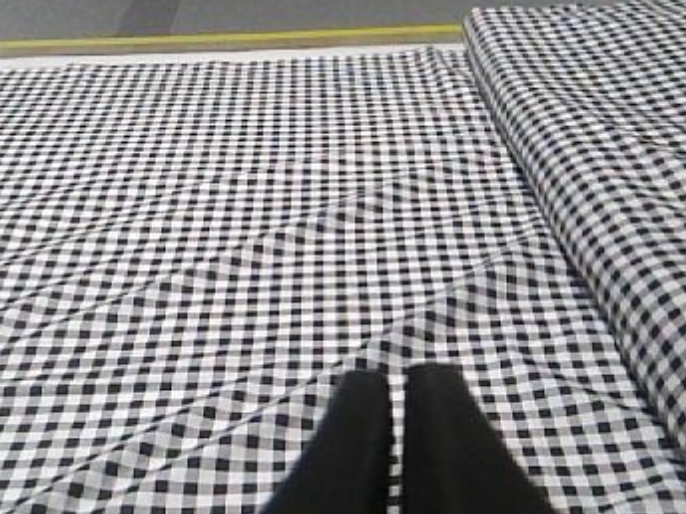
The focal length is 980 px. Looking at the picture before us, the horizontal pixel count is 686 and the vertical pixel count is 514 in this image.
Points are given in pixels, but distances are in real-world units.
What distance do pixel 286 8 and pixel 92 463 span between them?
2848mm

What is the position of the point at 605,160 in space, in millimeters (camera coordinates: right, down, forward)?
(267, -98, 985)

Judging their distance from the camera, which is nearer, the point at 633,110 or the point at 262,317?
the point at 262,317

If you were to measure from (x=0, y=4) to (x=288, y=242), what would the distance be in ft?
9.816

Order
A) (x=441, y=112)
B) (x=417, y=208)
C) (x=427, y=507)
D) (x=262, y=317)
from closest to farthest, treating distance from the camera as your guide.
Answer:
(x=427, y=507) < (x=262, y=317) < (x=417, y=208) < (x=441, y=112)

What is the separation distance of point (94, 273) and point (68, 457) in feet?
0.867

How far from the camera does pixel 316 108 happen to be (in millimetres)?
1330

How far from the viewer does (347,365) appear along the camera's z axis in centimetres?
84.5

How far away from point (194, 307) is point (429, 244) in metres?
0.247

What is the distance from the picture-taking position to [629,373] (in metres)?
0.812

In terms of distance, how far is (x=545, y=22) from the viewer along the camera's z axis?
136.5 cm

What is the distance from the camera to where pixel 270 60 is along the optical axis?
1504 mm

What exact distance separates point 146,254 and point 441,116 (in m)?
0.459

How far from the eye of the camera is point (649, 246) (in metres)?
0.843

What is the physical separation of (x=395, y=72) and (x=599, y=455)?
814mm

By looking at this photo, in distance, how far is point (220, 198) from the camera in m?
1.122

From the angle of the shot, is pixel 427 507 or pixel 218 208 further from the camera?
pixel 218 208

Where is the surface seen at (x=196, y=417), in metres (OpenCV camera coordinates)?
(-0.115, 0.127, 0.800)

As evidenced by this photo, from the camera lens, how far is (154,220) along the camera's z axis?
3.555 ft

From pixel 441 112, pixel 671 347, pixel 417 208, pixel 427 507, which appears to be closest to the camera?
pixel 427 507

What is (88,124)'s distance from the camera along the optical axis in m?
1.320

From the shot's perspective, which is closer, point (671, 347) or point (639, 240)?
point (671, 347)

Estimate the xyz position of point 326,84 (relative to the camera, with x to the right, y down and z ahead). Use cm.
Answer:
(-2.4, -24.7, 140.3)
